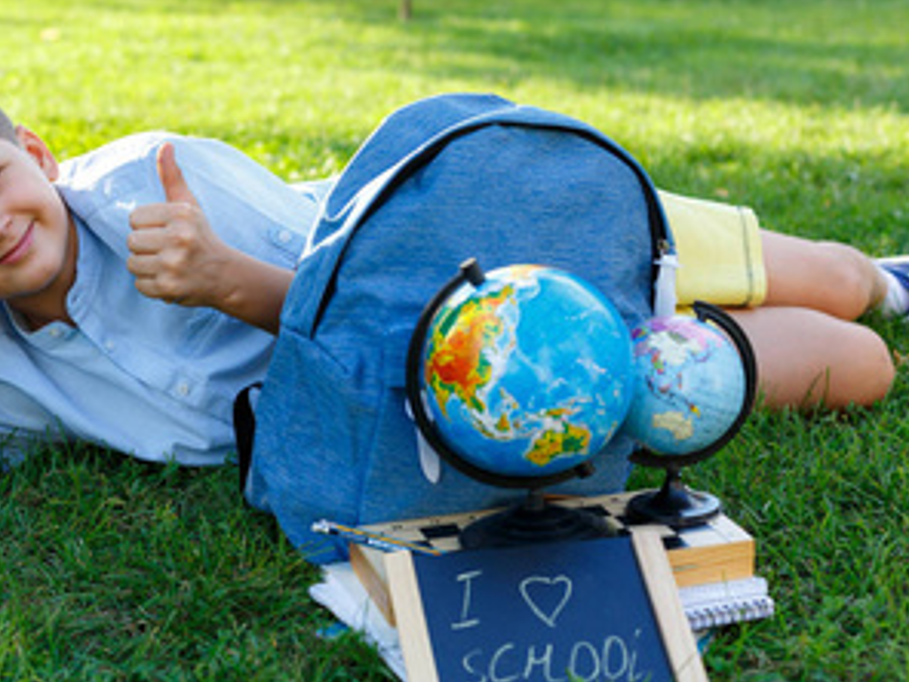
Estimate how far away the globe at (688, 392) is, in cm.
201.6
